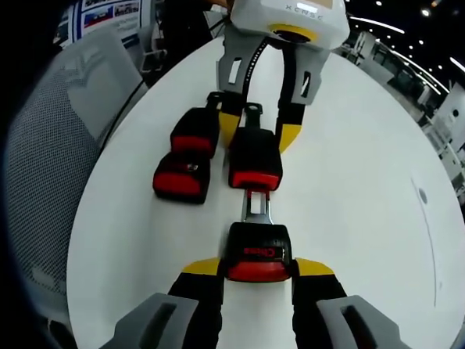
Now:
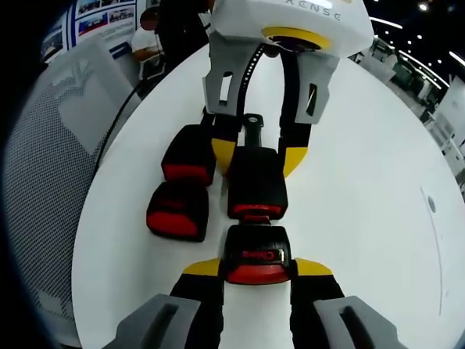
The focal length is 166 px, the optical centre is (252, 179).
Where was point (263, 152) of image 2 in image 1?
[262, 132]
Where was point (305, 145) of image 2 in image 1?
[300, 123]
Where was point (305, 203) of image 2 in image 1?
[299, 177]
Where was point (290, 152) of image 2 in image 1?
[286, 128]
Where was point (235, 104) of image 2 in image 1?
[242, 84]
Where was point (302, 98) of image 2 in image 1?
[298, 83]
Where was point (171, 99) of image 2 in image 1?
[178, 87]
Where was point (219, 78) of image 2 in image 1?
[230, 62]
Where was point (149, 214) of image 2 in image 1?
[156, 176]
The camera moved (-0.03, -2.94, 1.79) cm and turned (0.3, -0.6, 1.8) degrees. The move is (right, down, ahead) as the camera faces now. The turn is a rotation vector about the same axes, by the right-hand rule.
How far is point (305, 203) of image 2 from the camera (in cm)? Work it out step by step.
Match in image 1: (299, 177)
Lens distortion: small
Without the rotation = (299, 177) rotated by (-0.3, 0.6, -1.8) degrees = (301, 176)
Parallax in y = 176 − 203 = -27 px
Pixels from centre = 176 − 179 = -3 px
Depth = (focal length × move down − pixels from centre × move ahead) ÷ parallax = (166 × (-2.94) − (-3) × 1.79) ÷ (-27) = (-488.04 − (-5.37)) ÷ (-27) = -482.67 ÷ (-27) = 17.9 cm
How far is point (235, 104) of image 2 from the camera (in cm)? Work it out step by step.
Match in image 1: (242, 84)
Lens distortion: too large to triangulate
Depth by eye ≈ 11.8 cm
